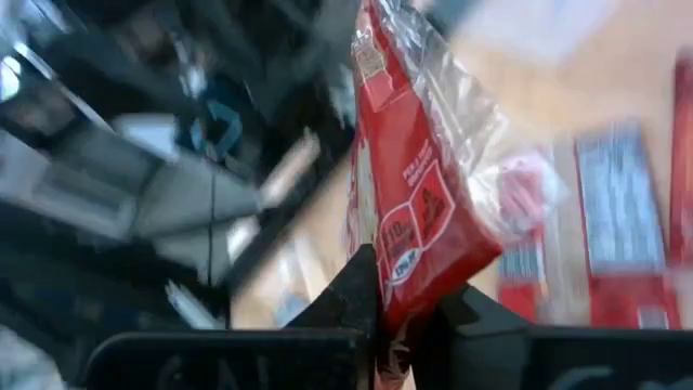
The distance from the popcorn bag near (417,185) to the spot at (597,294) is 21.6 centimetres.
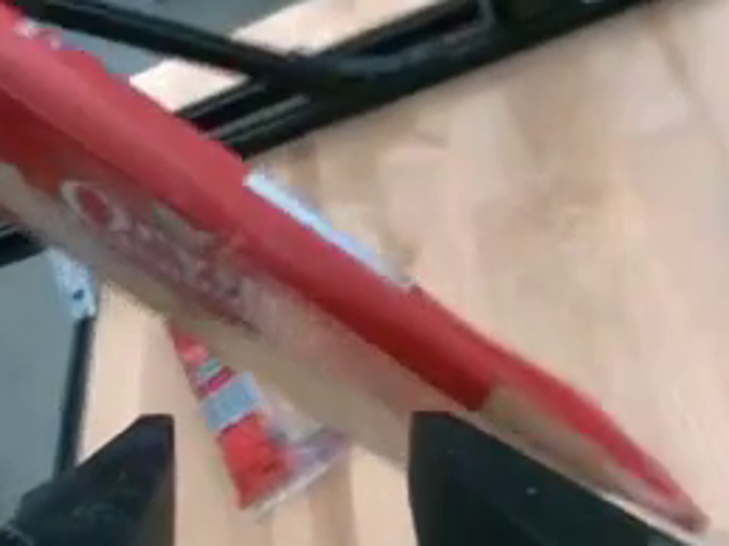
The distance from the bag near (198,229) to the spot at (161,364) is 48.9 centimetres.
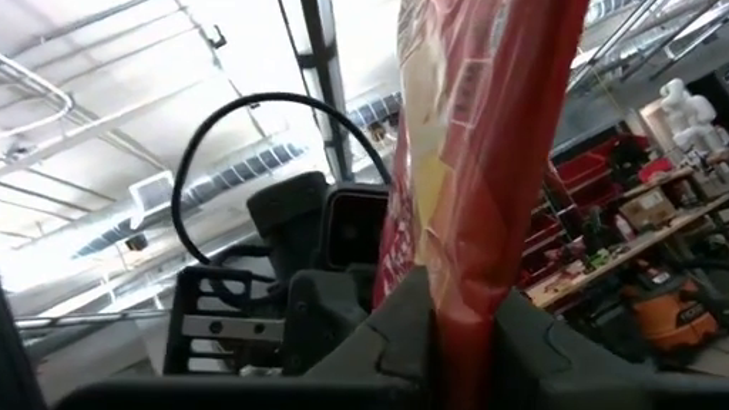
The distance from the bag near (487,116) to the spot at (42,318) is 543.1 centimetres.
